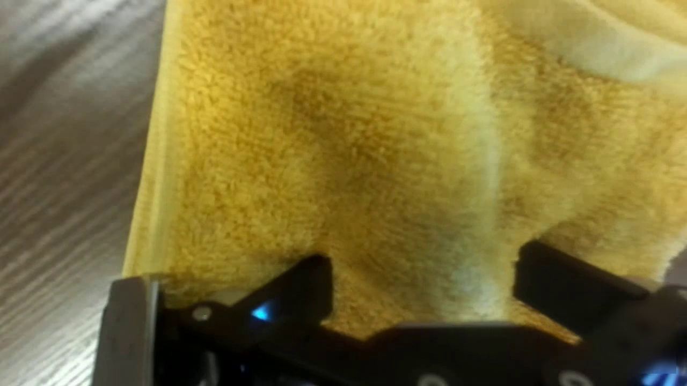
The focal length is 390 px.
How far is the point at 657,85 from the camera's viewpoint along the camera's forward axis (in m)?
0.121

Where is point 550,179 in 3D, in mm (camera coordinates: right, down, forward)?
(68, -5, 130)

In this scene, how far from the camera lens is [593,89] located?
120 mm

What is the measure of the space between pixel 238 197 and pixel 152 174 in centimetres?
2.6

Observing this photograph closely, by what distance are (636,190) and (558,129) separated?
1.38 inches

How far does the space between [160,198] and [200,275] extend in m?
0.028

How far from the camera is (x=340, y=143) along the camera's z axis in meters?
0.121

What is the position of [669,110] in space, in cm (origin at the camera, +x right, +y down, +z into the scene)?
(10.2, -2.6, 12.3)

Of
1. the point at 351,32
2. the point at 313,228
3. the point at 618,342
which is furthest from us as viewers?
the point at 313,228

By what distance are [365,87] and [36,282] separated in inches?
4.79

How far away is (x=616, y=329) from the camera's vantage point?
0.083 metres

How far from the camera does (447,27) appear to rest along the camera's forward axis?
11.0 centimetres

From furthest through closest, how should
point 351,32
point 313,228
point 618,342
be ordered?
point 313,228, point 351,32, point 618,342

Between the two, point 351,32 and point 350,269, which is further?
point 350,269

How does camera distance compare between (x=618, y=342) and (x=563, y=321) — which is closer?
(x=618, y=342)

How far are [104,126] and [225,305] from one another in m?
0.061

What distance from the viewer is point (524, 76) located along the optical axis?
0.118m

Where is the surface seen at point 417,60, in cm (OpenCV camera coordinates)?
(2.1, -3.8, 11.2)

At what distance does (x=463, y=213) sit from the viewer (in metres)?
0.130

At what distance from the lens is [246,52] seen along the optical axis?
0.110m

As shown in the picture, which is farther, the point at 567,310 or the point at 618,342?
the point at 567,310

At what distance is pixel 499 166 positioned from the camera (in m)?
0.127
